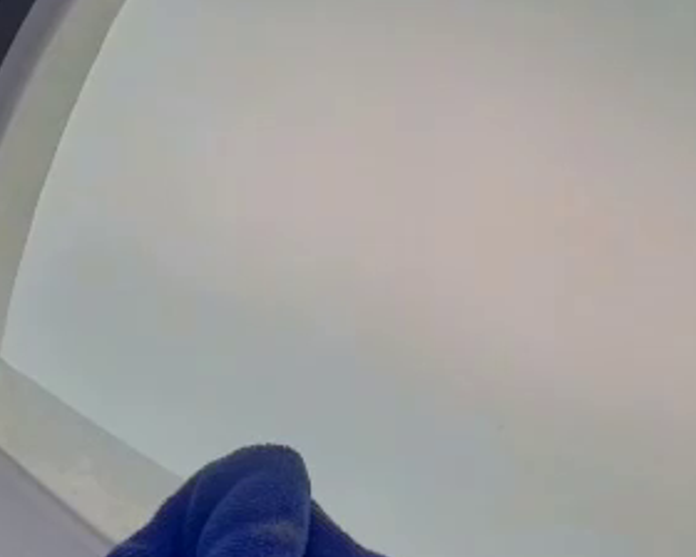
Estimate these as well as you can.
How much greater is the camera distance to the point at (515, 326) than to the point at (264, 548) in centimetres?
3.3
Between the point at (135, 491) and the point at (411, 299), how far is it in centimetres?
12.2
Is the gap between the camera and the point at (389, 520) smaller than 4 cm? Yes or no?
no
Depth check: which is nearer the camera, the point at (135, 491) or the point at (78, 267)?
point at (135, 491)
